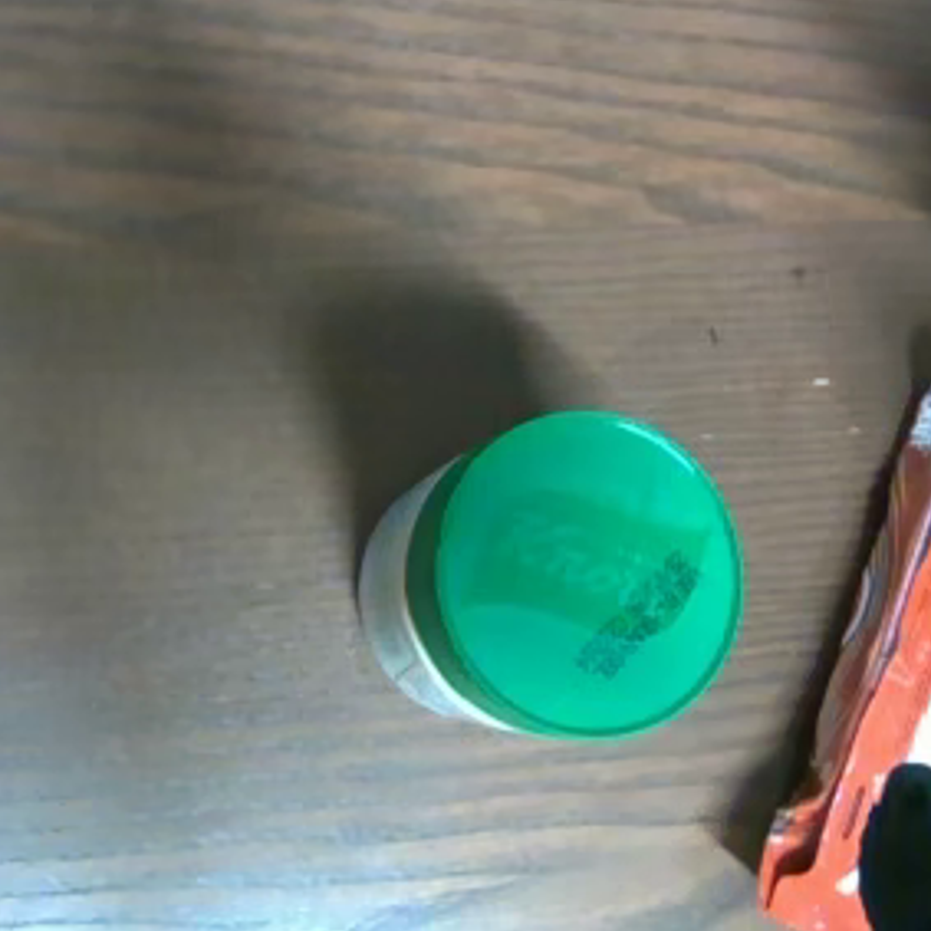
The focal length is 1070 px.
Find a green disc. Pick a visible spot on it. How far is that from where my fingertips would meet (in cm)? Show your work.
Where the fingertips would meet: pixel (405, 823), depth ~ 9.5 cm
Green disc: pixel (574, 547), depth ~ 21.2 cm
Forward = object depth - fingertip depth = 21.2 - 9.5 = 11.7 cm
Right of the fingertips ~ 3.2 cm
Down from the fingertips ~ -1.3 cm
Straight-line distance = sqrt(forward**2 + right**2 + down**2) = sqrt(11.7**2 + 3.2**2 + (-1.3)**2) = 12.2 cm
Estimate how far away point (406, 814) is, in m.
0.275
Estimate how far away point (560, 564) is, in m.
0.210
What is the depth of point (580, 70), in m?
0.330
